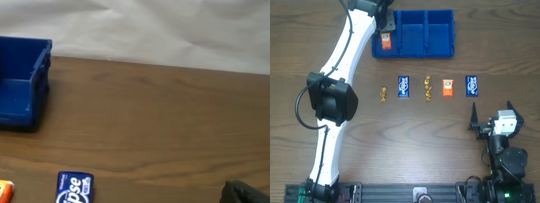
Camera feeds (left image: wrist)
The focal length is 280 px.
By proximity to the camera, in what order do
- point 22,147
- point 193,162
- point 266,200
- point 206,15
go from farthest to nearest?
point 206,15
point 193,162
point 22,147
point 266,200

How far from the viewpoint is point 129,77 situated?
56.1cm

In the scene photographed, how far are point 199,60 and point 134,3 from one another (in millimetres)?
195

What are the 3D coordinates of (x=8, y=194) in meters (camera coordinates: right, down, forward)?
(-0.126, 0.092, 0.264)

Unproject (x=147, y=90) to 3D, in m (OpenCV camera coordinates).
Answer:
(0.022, -0.020, 0.524)

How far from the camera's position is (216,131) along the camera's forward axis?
448 mm

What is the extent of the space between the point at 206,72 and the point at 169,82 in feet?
0.39

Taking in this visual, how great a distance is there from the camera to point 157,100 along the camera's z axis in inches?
19.74

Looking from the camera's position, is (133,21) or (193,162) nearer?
(193,162)

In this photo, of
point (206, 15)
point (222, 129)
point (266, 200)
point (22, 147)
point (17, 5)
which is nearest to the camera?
point (266, 200)

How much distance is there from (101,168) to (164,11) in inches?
13.97

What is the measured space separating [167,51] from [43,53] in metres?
0.30

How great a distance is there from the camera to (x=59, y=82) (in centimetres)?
50.1

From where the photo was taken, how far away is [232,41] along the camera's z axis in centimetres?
61.3

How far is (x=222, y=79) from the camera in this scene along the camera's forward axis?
0.62 metres

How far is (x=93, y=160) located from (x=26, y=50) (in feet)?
0.77

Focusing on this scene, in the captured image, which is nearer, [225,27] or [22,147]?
[22,147]

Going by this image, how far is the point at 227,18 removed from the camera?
0.58 meters

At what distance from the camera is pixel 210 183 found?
351mm

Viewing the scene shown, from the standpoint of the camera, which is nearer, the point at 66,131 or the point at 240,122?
the point at 66,131

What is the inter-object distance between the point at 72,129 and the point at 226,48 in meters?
0.39

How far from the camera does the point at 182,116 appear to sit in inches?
18.43

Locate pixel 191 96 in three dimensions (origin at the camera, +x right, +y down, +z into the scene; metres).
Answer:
(0.101, -0.010, 0.533)
